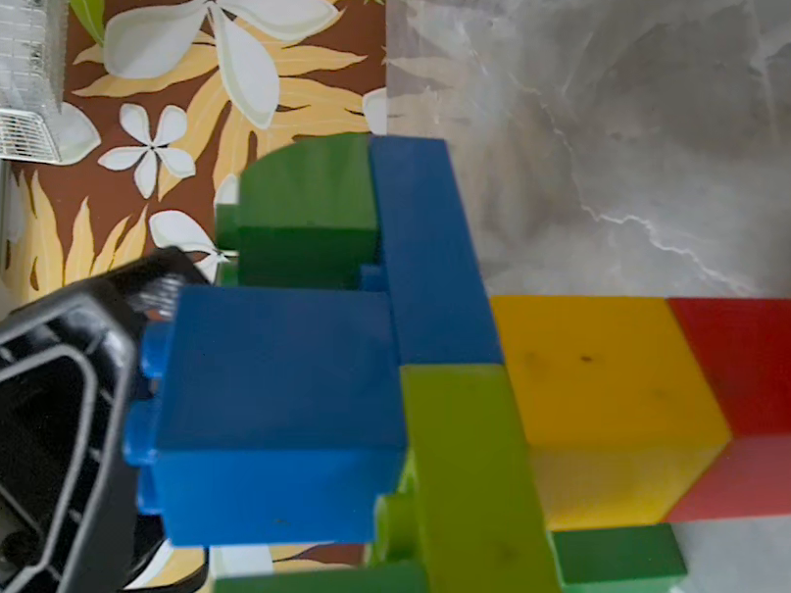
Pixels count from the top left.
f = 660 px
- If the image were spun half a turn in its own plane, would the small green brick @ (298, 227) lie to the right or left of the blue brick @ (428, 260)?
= right
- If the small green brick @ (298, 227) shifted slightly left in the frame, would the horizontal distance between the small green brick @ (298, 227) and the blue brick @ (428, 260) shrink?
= no
